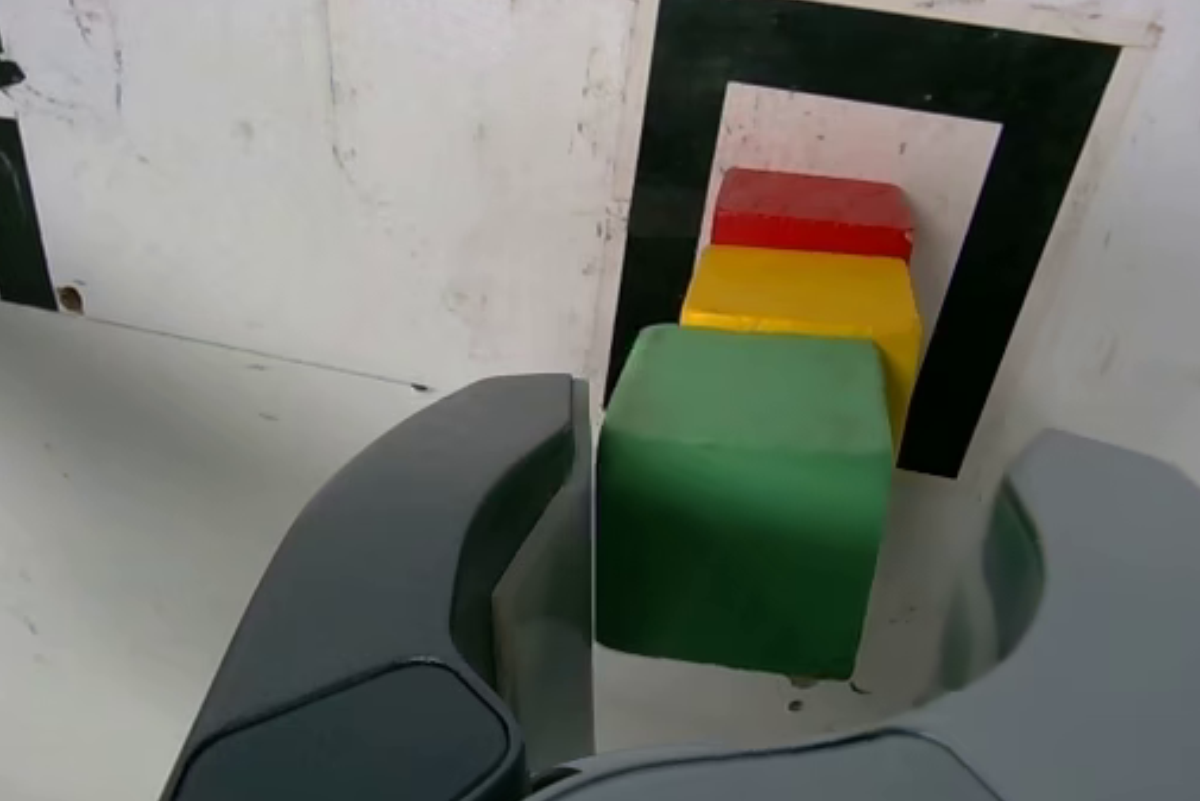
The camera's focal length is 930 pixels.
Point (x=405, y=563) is 166 millimeters above the table.
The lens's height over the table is 232 millimeters.
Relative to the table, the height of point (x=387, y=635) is 175 millimeters.
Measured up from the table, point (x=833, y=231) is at 40 millimeters.
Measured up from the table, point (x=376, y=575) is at 168 millimeters.
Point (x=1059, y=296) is 0 millimeters above the table.
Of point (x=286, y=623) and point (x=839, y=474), point (x=286, y=623) is higher.
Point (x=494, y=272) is 0 millimeters above the table.
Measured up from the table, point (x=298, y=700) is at 182 millimeters.
